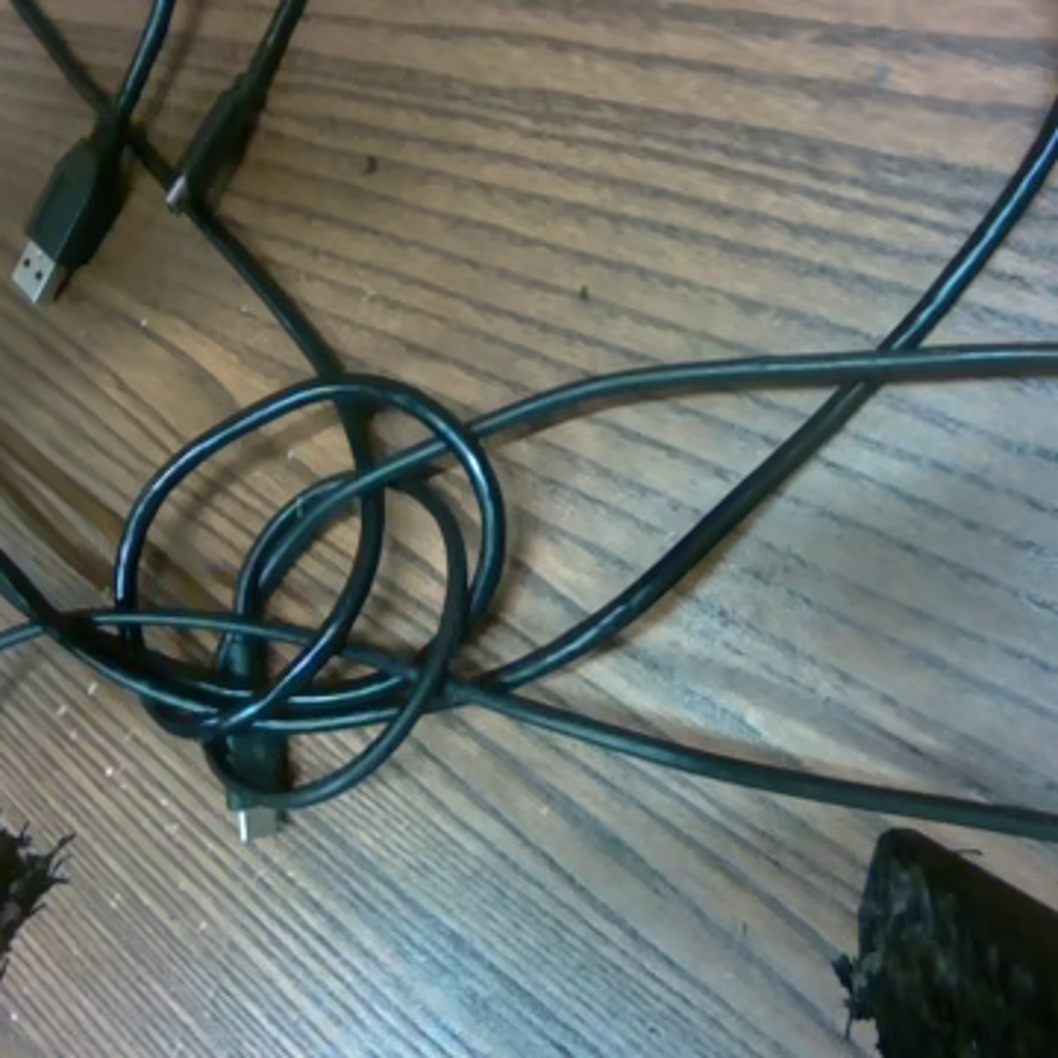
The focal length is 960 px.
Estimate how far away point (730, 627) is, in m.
0.17
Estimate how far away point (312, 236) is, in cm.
21.2
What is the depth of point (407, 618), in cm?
19.3
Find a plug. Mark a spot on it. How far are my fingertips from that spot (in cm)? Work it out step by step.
Where the fingertips would meet: at (442, 874), depth ≈ 9.5 cm
Plug: at (83, 195), depth ≈ 22.9 cm
Ahead = object depth - fingertip depth = 22.9 - 9.5 = 13.4 cm
Right of the fingertips ≈ -8.7 cm
Down from the fingertips ≈ -11.4 cm
Straight-line distance = √(ahead² + right² + down²) = √(13.4² + (-8.7)² + (-11.4)²) = 19.6 cm
